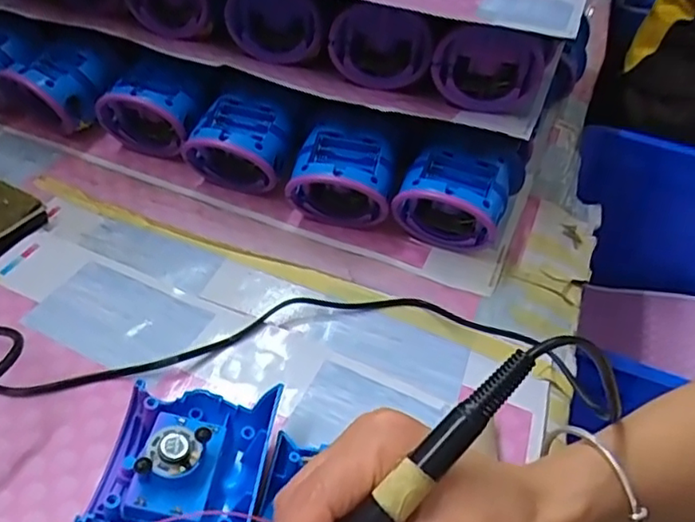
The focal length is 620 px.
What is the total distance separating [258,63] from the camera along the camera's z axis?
1.685 ft

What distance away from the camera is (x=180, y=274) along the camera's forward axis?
0.447 metres

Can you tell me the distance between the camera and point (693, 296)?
101.3 centimetres

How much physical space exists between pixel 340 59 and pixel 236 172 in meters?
0.127

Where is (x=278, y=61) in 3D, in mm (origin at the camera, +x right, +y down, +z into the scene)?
(-59, -170, 527)

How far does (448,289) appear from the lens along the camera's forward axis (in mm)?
473

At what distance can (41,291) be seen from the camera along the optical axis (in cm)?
42.3

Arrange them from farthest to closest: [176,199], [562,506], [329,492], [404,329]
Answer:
[176,199], [404,329], [562,506], [329,492]

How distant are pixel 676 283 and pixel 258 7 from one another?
0.816 metres

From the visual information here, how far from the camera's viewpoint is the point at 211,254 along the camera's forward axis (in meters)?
0.467

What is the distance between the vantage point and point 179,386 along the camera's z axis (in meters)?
0.381

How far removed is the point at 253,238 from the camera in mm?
487

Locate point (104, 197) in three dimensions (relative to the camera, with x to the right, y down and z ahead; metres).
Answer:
(-0.204, -0.053, 0.513)

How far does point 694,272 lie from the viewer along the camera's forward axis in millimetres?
971

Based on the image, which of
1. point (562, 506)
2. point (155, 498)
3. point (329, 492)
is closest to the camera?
point (329, 492)

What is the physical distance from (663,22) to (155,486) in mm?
1282

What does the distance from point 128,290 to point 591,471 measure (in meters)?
0.313

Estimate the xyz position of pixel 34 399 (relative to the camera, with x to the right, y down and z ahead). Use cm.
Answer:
(-18.4, 8.1, 35.9)

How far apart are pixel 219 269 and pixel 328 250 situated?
89 mm

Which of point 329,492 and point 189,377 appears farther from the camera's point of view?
point 189,377

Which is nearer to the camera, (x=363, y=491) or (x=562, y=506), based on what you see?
(x=363, y=491)

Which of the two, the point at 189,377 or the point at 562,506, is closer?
the point at 562,506

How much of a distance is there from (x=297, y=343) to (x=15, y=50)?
1.278ft
